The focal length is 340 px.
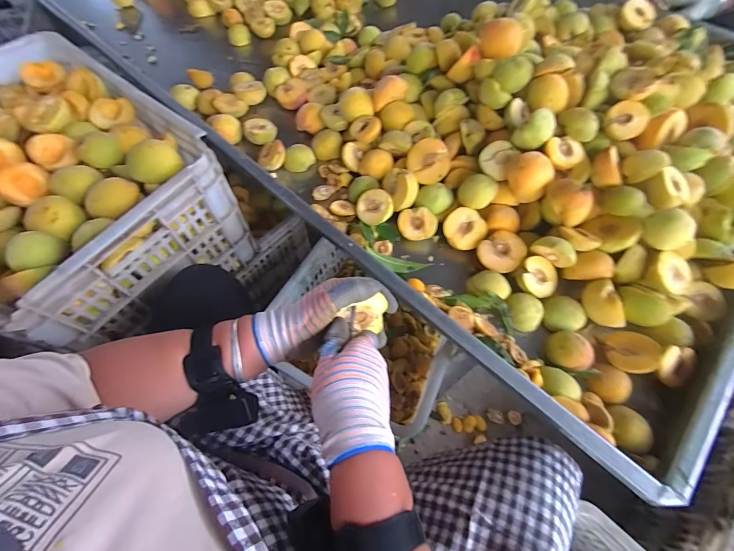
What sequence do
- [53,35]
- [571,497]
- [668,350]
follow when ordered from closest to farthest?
[571,497] → [668,350] → [53,35]

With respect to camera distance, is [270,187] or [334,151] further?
[334,151]

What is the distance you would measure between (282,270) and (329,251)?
205 millimetres

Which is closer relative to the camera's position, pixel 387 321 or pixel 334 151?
pixel 334 151

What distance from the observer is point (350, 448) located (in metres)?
0.265

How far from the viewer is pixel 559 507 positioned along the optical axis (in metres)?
0.369

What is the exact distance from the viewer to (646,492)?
0.361 meters

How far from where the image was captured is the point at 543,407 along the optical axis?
0.405 metres

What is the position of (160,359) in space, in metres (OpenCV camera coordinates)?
(-0.210, 0.085, 0.342)

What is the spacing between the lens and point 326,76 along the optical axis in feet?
2.609

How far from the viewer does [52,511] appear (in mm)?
165

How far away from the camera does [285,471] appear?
38.2 centimetres

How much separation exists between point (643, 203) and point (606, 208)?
1.79 inches

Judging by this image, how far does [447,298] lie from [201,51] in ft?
3.096

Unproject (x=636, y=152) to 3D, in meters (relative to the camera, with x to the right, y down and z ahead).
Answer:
(0.424, -0.193, 0.527)

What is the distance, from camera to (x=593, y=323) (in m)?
0.498

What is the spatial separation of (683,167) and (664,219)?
132 mm

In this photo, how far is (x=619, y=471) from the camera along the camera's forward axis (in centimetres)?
37.3

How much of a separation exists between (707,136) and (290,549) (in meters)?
0.739

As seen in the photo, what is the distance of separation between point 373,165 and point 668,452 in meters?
0.585

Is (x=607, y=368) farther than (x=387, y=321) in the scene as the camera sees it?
No

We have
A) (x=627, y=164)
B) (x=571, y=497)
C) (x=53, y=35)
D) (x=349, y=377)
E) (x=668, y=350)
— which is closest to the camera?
(x=349, y=377)

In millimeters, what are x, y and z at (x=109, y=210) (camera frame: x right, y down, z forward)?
(-345, -87, 450)
